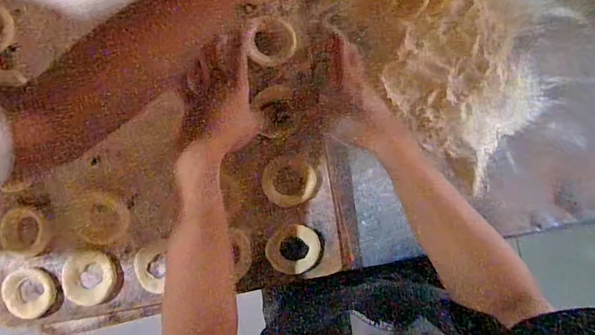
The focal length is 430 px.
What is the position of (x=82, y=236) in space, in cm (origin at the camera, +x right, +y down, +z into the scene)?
(-26.2, 8.4, 52.8)

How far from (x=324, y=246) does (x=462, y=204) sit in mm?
170

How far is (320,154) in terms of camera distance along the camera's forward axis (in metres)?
0.540

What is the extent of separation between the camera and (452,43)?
1.870ft

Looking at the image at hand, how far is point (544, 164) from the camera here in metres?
0.578

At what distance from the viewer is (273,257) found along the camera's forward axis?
0.526 meters

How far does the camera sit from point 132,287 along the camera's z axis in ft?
1.773

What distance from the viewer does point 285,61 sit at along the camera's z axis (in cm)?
53.6

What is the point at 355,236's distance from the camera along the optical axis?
571 millimetres

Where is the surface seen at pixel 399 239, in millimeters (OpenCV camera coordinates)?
(134, 94, 567)

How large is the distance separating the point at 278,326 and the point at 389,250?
0.574ft

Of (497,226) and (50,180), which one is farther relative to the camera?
(497,226)

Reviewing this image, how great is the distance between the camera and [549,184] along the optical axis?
0.578m

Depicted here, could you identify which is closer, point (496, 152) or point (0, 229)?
point (0, 229)

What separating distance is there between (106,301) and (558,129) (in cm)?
63.0

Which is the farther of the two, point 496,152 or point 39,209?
point 496,152

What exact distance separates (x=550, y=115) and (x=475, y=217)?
0.223m

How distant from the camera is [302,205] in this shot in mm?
539

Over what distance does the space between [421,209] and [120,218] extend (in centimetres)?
36.1

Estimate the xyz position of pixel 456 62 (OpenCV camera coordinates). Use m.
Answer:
(0.211, -0.138, 0.571)

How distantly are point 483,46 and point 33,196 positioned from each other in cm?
59.9
